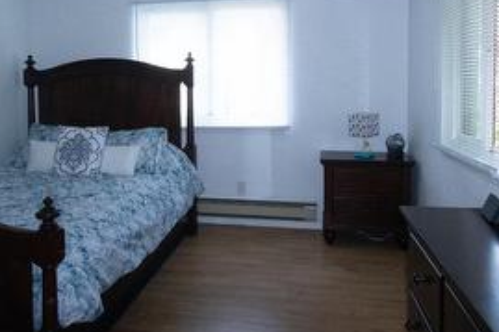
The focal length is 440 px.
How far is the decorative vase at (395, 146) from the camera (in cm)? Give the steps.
Opposite edges: (395, 132), (395, 160)
Actual size ≈ 22.5 cm
Size in pixels = 160 - 132 = 28 px
Distance = focal length × actual size / size in pixels = 440 × 22.5 / 28 = 353.6 cm
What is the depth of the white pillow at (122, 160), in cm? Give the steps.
Opposite edges: (102, 160), (138, 160)
Actual size ≈ 27.2 cm
Size in pixels = 138 - 102 = 36 px
Distance = focal length × actual size / size in pixels = 440 × 27.2 / 36 = 332.4 cm
